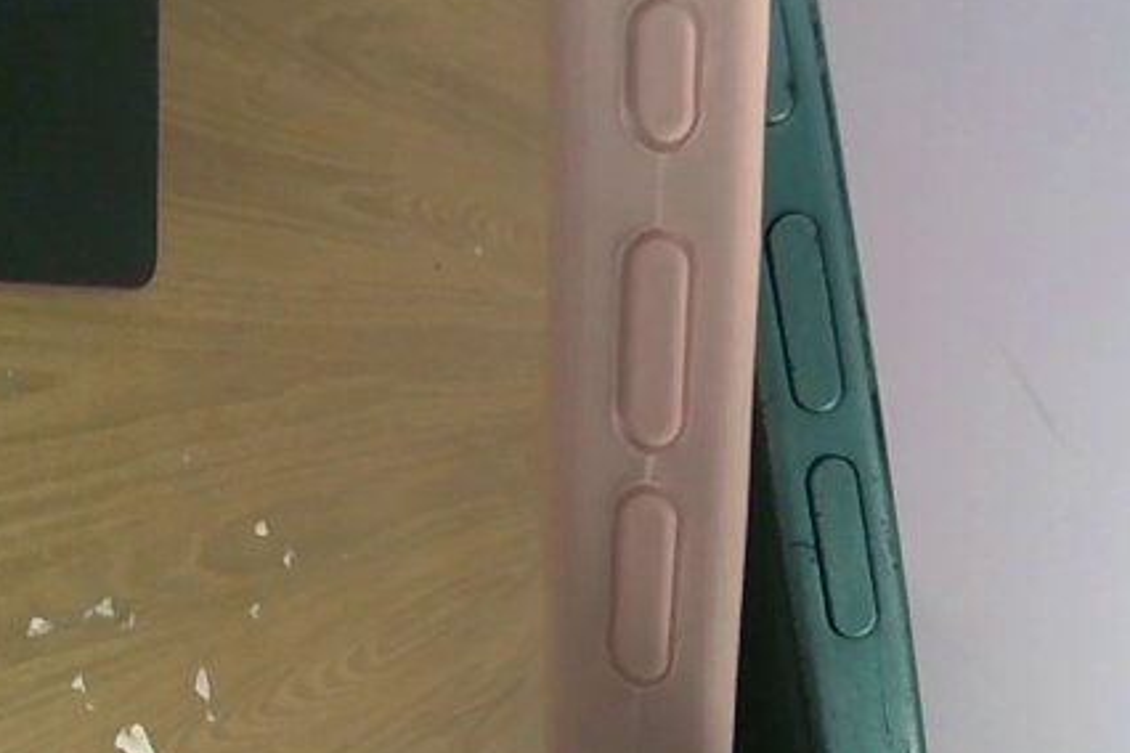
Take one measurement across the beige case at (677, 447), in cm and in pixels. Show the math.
Physical size ≈ 1.1 cm
Opposite edges: (554, 447), (750, 448)
Size in pixels = sqrt((750 - 554)^2 + (448 - 447)^2) = 196 px
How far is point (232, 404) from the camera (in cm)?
38.0
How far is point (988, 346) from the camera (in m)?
0.704
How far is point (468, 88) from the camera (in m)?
0.540
